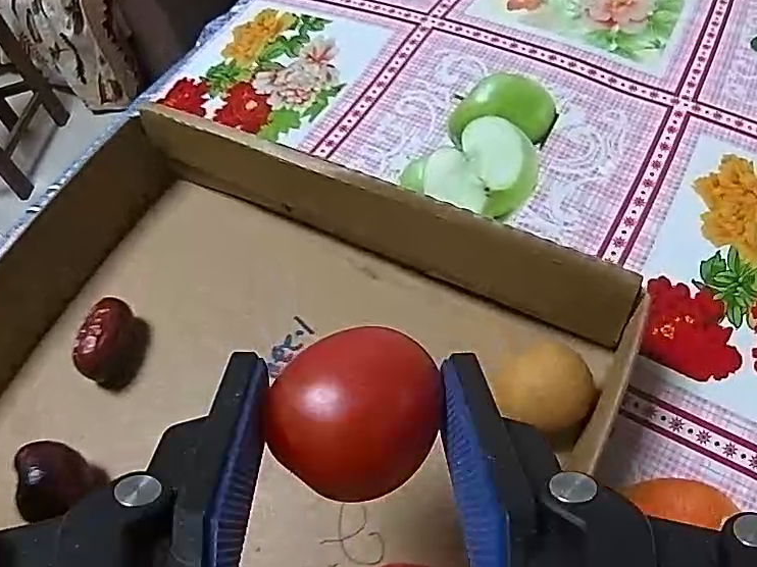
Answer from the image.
[request] Before I do anything, I need to know how wide the large red tomato at x=352, y=416 is.
[reply] 3.1 cm
[request] Which is further off, the large red tomato at x=352, y=416 or the cardboard tray at x=233, y=241?
[reply] The cardboard tray
